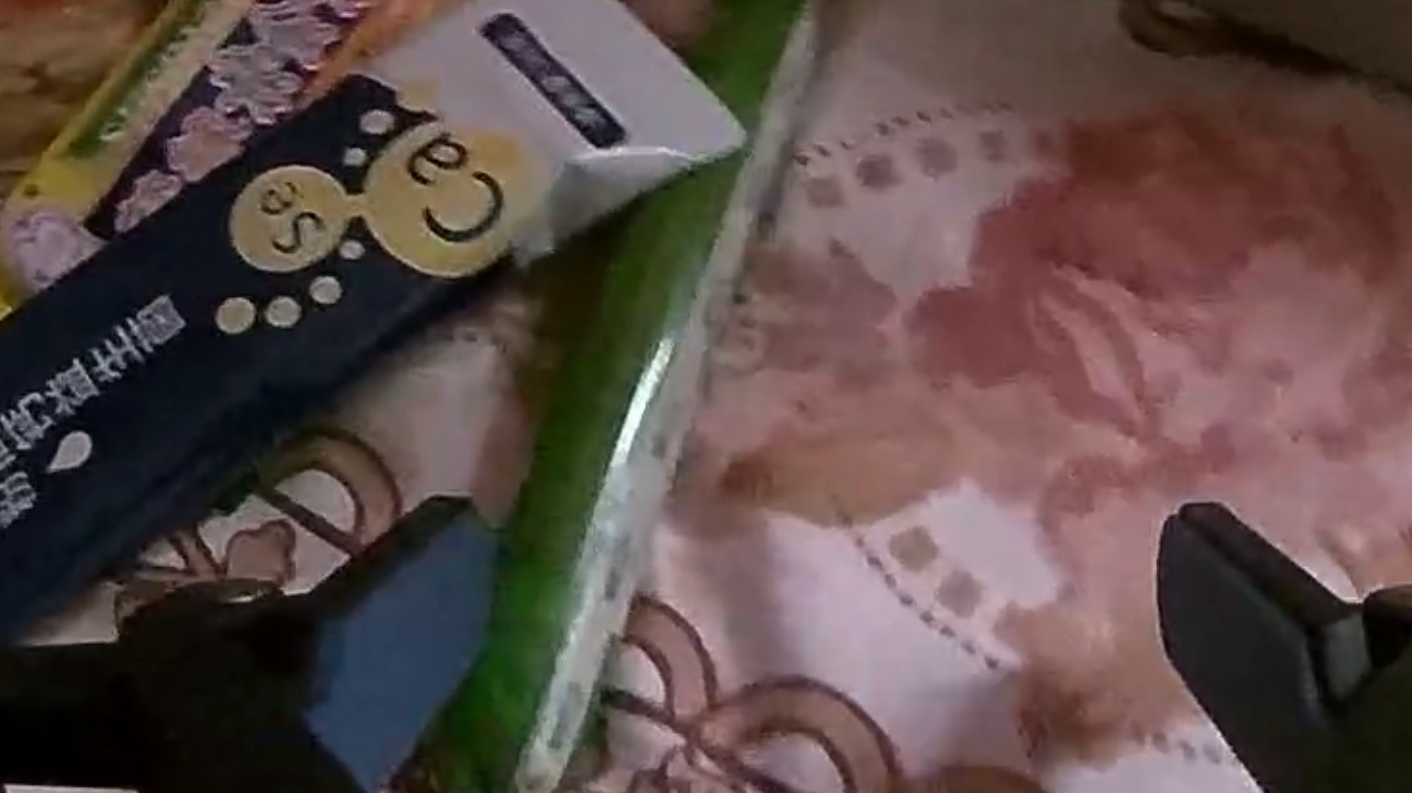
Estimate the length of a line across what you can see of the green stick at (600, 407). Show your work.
Real size ≈ 1.9 cm
Edge pixels: (545, 389), (687, 437)
Apparent size = √((687 - 545)² + (437 - 389)²) = 150 px
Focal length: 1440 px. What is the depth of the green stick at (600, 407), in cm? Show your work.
Distance = focal length · real size / apparent size = 1440 · 1.9 / 150 = 18.2 cm
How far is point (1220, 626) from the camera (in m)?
0.114
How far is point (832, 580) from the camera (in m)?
0.176
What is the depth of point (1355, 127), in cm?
22.3
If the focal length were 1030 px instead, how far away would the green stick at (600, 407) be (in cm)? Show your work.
Distance = focal length · real size / apparent size = 1030 · 1.9 / 150 = 13.0 cm
